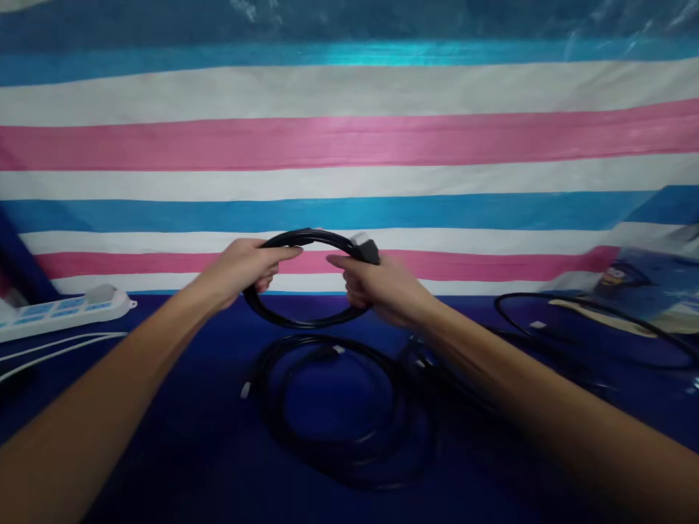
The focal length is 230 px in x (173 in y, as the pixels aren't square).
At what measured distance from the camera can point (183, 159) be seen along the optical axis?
0.819ft

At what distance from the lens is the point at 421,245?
0.472 m

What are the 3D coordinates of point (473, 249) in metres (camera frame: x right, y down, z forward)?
(0.206, -0.028, 0.487)

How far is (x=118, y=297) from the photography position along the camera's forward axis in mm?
297

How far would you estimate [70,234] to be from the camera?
0.280 meters

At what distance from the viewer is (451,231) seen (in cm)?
47.0

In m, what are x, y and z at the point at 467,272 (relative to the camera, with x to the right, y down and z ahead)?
(0.203, 0.024, 0.504)

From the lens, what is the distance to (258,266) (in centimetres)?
18.0

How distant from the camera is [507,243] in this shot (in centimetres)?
49.1

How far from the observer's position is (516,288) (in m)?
0.590

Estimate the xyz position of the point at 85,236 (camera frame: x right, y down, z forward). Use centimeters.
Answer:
(-45.3, -6.0, 28.8)

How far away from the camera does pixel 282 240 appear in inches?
8.53

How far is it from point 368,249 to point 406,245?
254 mm
